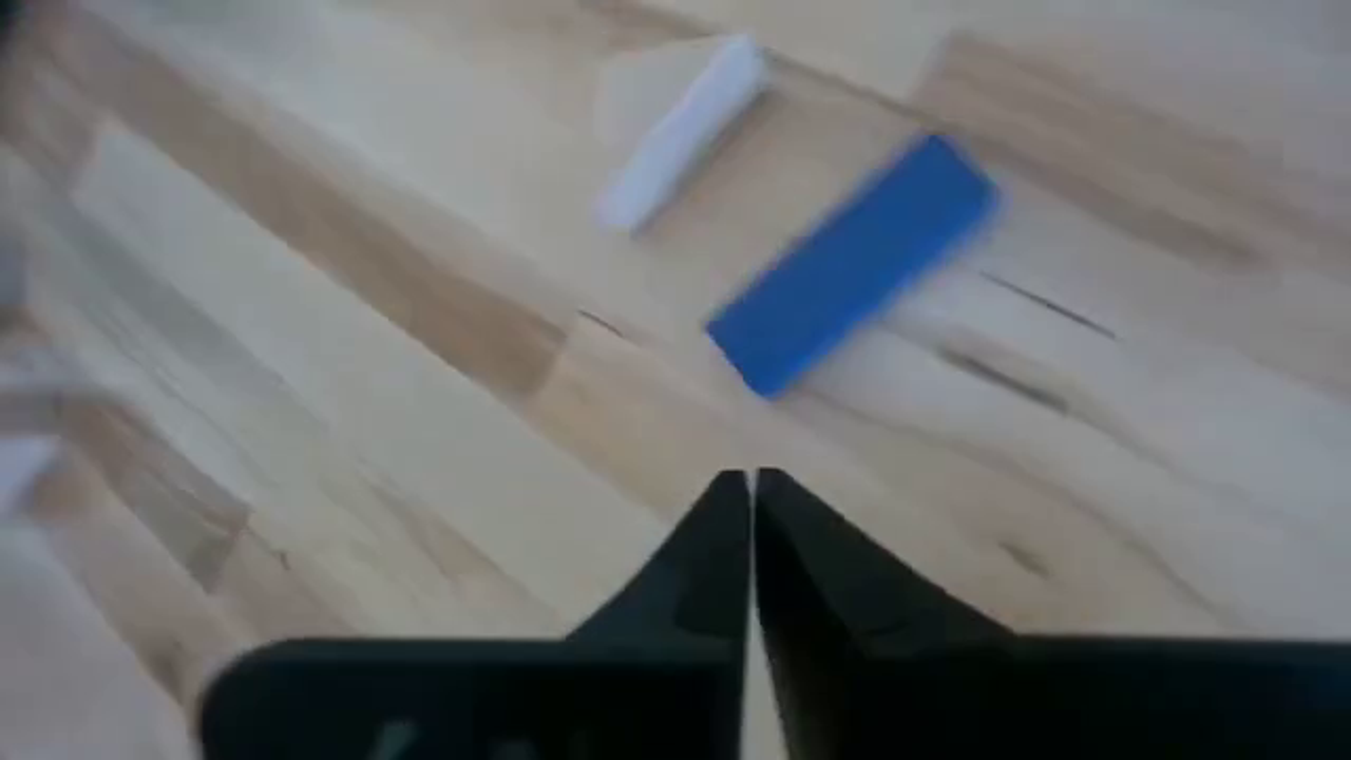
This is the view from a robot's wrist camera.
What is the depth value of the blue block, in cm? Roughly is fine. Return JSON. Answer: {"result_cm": 16}
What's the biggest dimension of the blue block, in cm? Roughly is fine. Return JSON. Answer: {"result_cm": 7}
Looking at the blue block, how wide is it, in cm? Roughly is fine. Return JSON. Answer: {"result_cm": 3}
